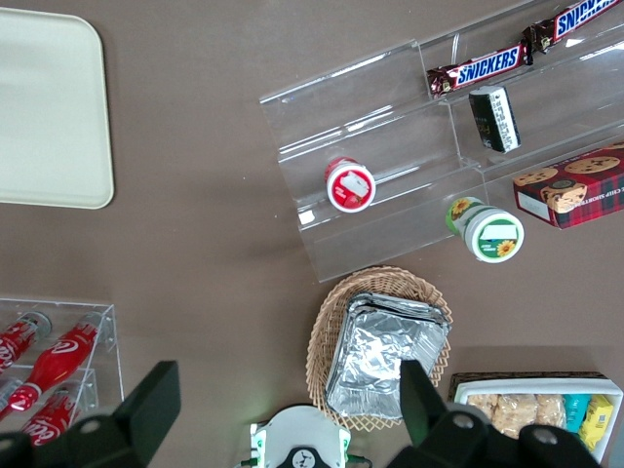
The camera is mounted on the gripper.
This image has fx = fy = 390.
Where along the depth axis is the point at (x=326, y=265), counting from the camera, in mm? 524
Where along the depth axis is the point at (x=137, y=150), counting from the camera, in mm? 553
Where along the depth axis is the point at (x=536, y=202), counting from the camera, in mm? 435
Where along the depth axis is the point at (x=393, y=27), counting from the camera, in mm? 518
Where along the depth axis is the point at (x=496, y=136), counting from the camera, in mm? 436
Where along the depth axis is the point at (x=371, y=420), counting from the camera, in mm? 694
